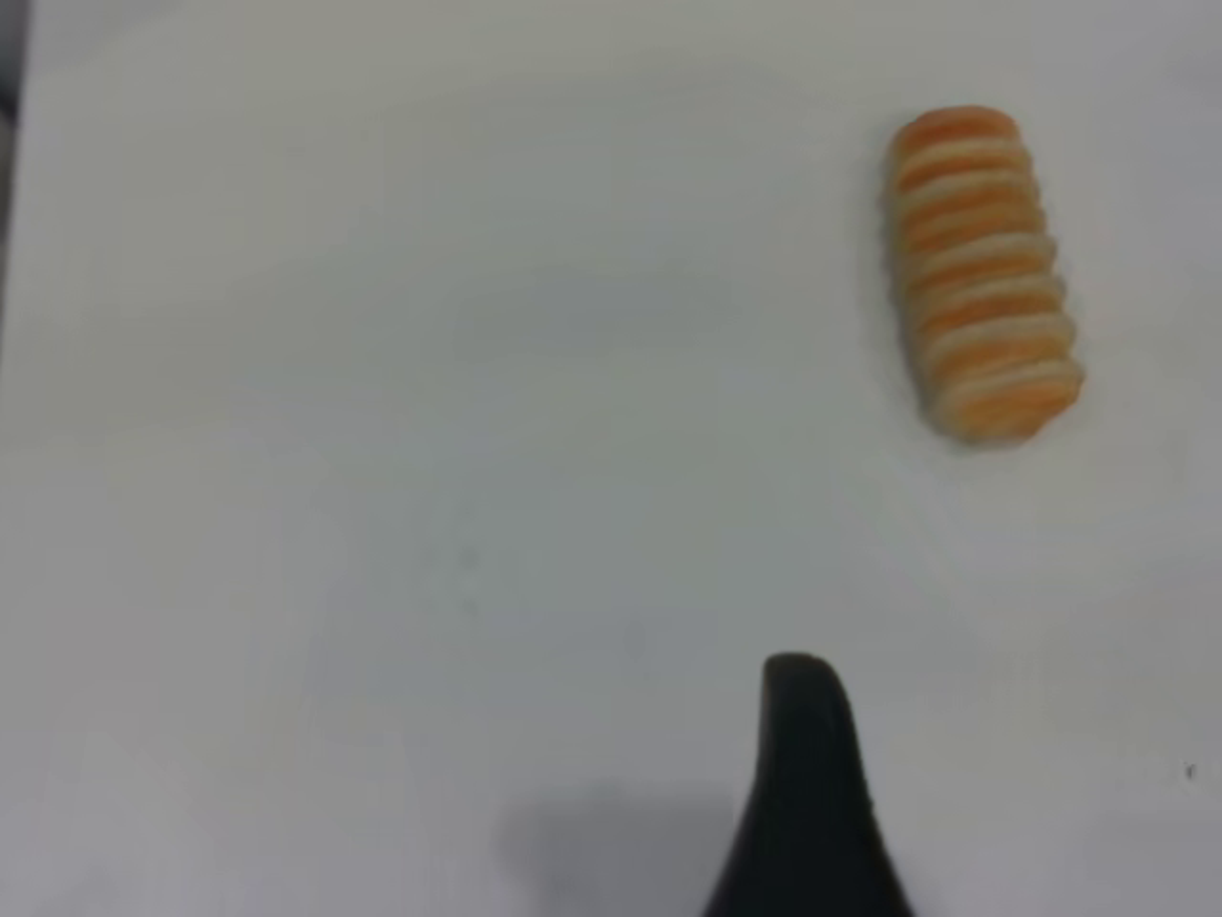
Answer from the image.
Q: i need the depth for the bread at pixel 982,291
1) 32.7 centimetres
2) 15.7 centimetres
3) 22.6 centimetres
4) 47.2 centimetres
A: 4)
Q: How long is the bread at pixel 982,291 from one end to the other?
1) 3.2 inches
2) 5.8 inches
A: 2)
